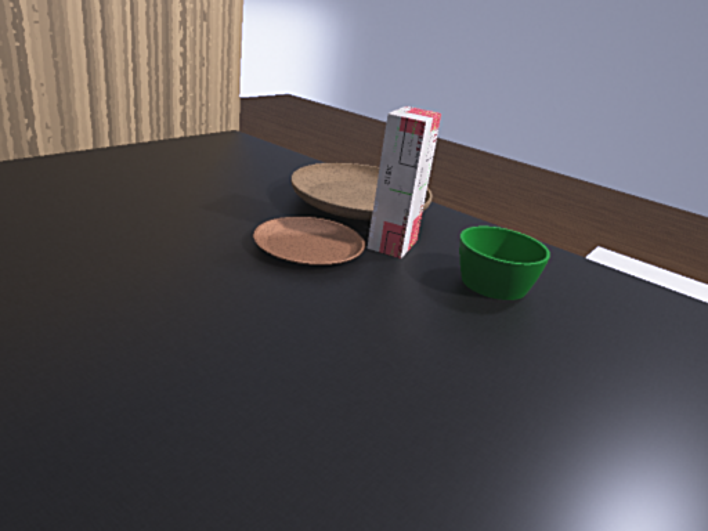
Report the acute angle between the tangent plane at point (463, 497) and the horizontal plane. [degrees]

0

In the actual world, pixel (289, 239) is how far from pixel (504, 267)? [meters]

0.308

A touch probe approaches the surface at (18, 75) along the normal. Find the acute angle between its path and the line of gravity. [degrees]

90

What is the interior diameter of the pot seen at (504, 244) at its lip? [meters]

0.113

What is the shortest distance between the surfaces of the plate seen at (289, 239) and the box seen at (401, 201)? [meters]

0.008

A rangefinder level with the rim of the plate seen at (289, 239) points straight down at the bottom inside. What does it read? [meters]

0.010

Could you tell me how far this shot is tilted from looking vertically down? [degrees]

64

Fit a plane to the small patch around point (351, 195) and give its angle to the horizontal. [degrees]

0

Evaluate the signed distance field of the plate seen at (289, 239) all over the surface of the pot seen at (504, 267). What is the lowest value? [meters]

0.135

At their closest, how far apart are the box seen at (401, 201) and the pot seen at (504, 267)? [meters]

0.076

